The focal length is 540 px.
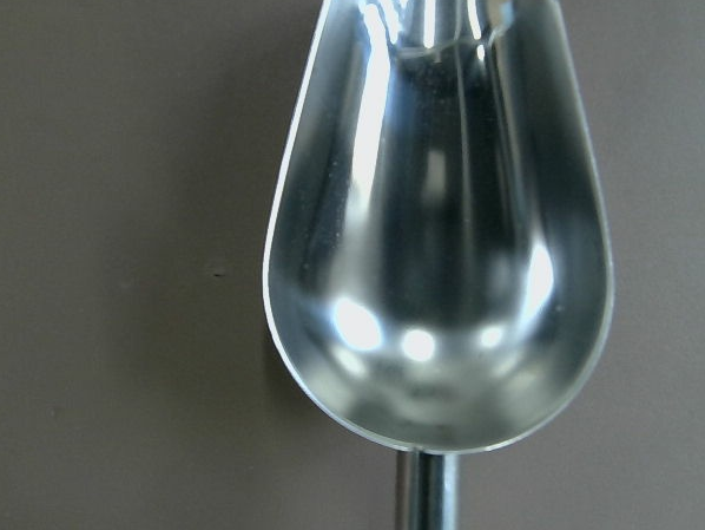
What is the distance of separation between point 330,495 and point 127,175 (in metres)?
0.135

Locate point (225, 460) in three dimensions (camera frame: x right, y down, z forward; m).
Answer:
(-0.046, 0.071, 0.197)

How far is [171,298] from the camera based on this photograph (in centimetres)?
19.3

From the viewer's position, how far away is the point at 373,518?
198 mm

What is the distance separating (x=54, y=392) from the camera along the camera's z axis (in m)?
0.196

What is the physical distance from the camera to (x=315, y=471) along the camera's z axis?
0.197 metres

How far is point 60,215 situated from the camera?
19.1cm

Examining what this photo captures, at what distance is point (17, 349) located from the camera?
0.195 meters

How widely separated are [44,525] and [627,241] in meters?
0.234

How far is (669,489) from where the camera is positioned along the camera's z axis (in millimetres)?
197

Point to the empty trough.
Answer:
(436, 255)

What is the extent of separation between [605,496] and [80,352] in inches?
7.71

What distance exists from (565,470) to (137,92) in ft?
0.662

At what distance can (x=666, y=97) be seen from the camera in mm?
187

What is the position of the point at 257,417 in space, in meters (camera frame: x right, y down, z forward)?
(-0.034, 0.055, 0.196)
